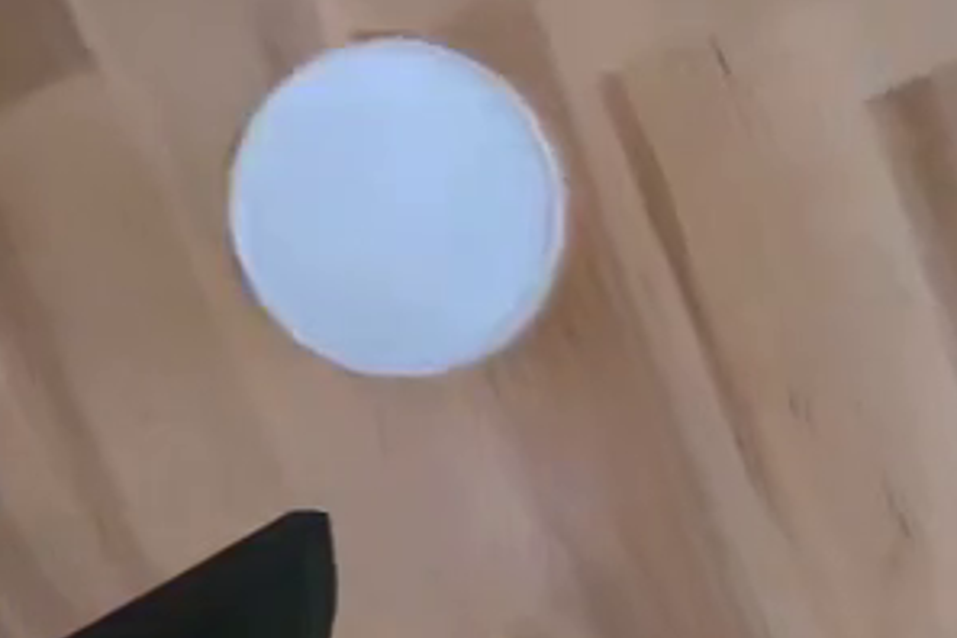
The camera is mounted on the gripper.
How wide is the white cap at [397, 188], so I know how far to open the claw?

The physical width of the white cap at [397, 188] comes out to 4.4 cm.

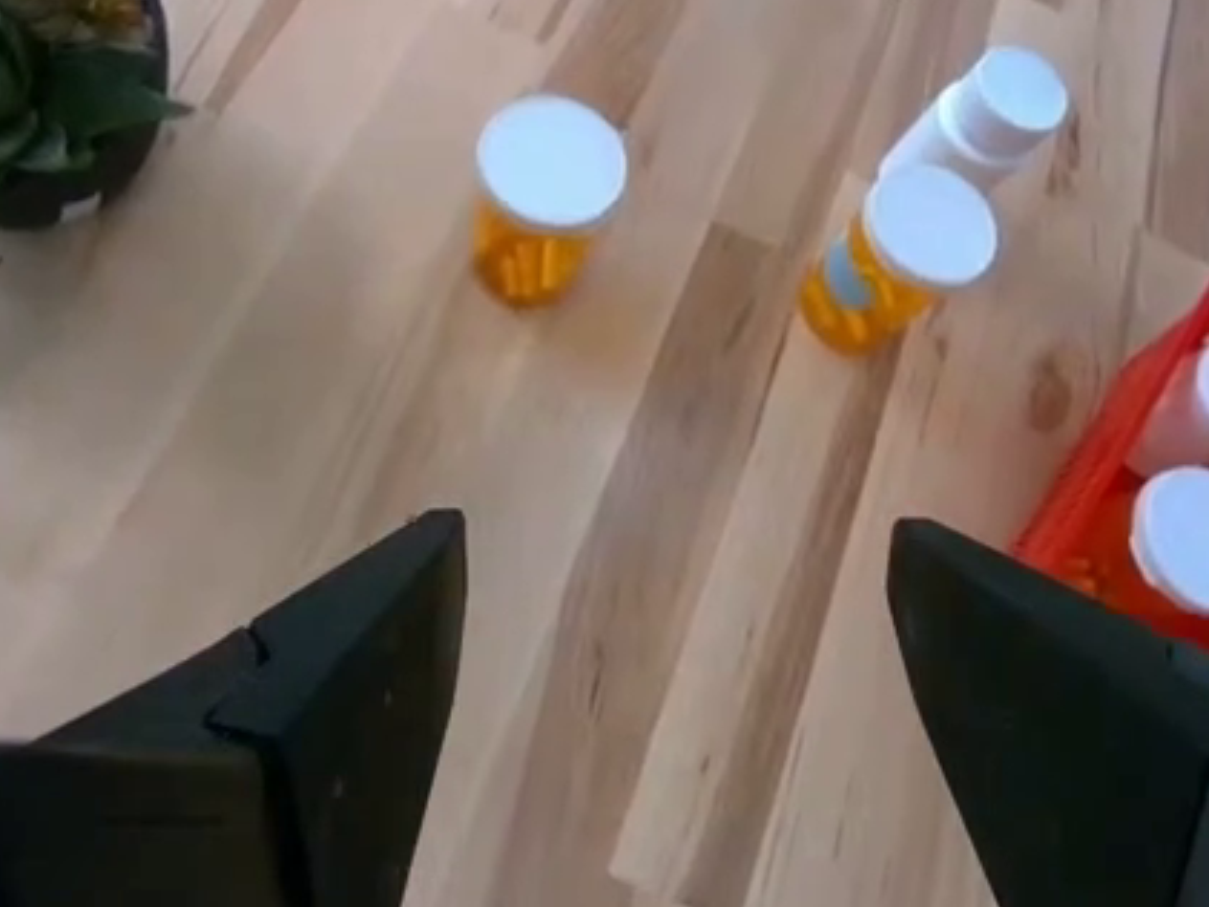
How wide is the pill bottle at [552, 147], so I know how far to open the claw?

The physical width of the pill bottle at [552, 147] comes out to 4.0 cm.

